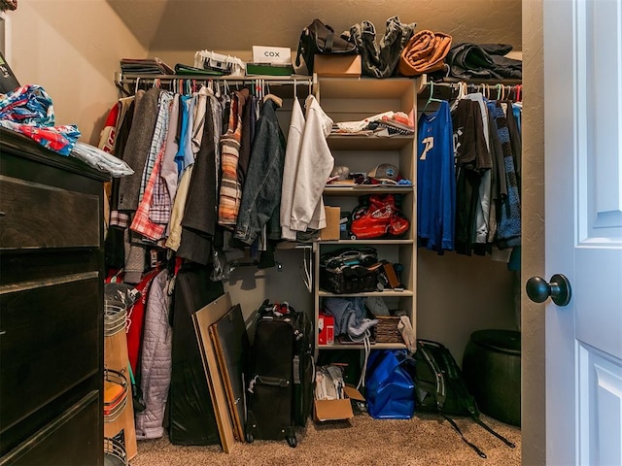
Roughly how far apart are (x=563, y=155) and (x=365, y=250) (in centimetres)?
146

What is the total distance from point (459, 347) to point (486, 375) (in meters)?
0.41

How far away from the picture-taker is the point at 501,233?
5.20 feet

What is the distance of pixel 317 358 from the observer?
6.37 ft

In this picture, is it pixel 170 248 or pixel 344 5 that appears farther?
pixel 344 5

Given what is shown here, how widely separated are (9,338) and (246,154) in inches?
45.8

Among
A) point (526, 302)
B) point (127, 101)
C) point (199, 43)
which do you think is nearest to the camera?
point (526, 302)

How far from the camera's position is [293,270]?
2156 millimetres

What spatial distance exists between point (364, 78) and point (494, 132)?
2.48ft

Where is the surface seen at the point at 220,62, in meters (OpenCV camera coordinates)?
(-0.50, -0.94, 1.77)

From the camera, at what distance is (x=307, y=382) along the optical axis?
1666mm

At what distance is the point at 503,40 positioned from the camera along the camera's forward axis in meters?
2.07

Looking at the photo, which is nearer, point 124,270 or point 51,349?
point 51,349

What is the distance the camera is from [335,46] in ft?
5.63

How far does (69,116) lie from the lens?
1451 millimetres

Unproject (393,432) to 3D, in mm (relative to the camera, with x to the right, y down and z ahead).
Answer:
(415, 1010, 1629)

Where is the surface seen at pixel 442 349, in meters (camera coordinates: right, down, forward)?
(0.83, 0.73, 2.02)

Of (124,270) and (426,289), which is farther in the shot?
(426,289)

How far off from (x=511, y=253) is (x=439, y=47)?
3.89 ft

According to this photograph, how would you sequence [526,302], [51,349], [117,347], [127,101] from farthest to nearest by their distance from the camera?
1. [127,101]
2. [117,347]
3. [526,302]
4. [51,349]

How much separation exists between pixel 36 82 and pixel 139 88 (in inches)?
24.4

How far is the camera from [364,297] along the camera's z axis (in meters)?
2.00

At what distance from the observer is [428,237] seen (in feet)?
5.77
